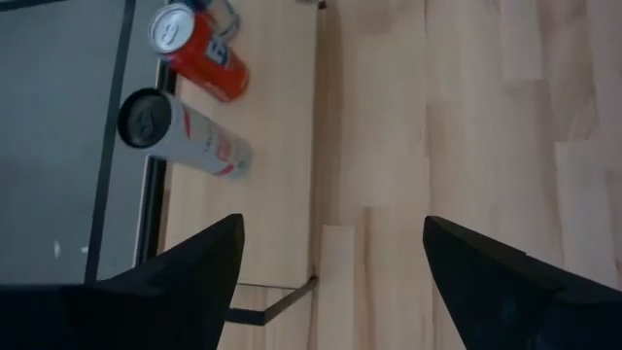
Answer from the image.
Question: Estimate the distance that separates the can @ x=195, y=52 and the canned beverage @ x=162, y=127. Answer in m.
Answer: roughly 0.104m

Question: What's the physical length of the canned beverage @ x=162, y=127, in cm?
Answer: roughly 15.8cm

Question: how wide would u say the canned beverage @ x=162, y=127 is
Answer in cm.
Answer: roughly 5.2cm

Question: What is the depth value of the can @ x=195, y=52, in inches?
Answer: roughly 12.8in

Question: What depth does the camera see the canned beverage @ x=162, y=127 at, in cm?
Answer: roughly 26.8cm

